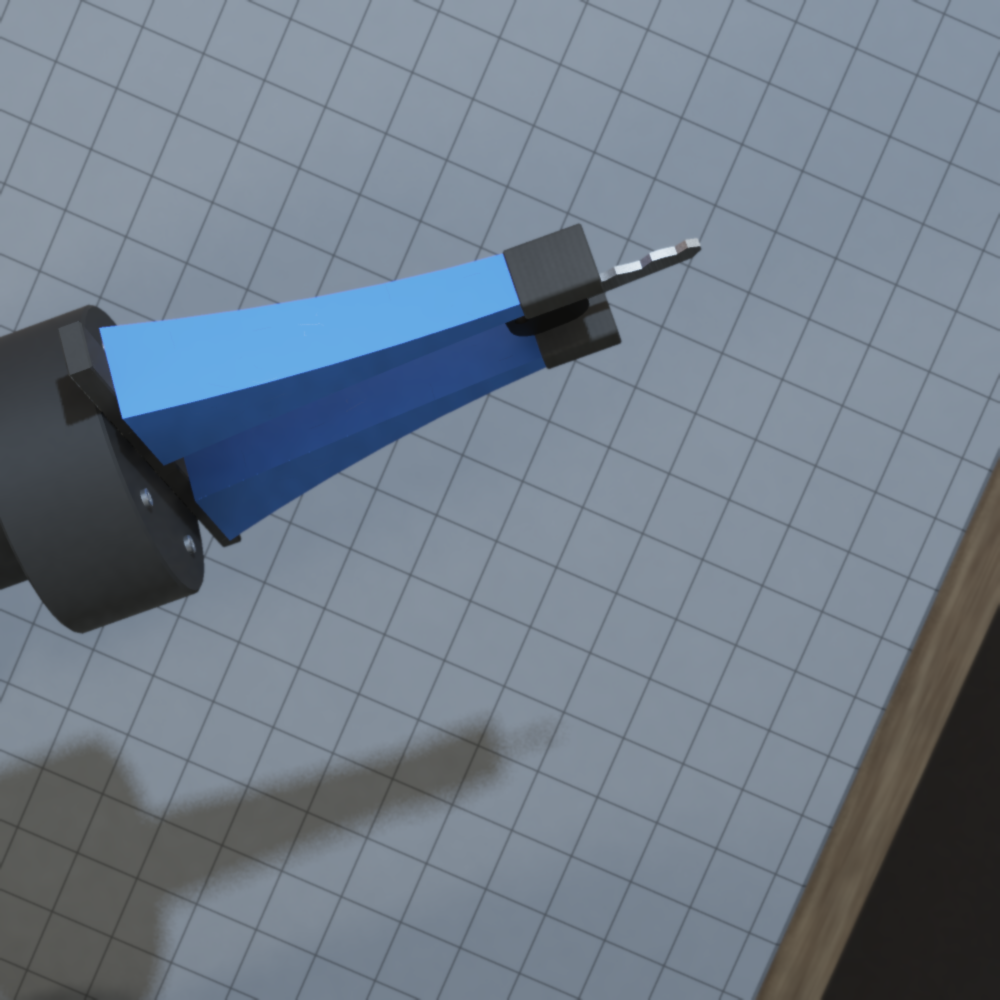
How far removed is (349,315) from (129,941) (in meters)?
0.393

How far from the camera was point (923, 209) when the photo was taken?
86.4cm

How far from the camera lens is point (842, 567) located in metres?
0.873

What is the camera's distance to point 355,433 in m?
0.600

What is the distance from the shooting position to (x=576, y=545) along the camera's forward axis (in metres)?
0.872

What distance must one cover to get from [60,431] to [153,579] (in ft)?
0.146

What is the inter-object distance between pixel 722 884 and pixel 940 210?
0.876ft

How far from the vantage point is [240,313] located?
22.34 inches

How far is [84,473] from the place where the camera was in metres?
0.557

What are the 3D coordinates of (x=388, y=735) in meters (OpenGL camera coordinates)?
(-0.042, -0.089, -0.877)

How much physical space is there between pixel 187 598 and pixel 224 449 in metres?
0.277

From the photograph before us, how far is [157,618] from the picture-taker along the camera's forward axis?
2.869 feet

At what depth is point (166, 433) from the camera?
22.22 inches

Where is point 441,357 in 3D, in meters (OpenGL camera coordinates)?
(-0.015, 0.037, -0.603)

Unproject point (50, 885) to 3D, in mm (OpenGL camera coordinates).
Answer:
(-171, -147, -881)

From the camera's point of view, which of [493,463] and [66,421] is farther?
[493,463]

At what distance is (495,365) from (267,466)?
0.065 meters

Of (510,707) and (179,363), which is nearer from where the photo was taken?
(179,363)

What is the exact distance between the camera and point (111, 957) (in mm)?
882
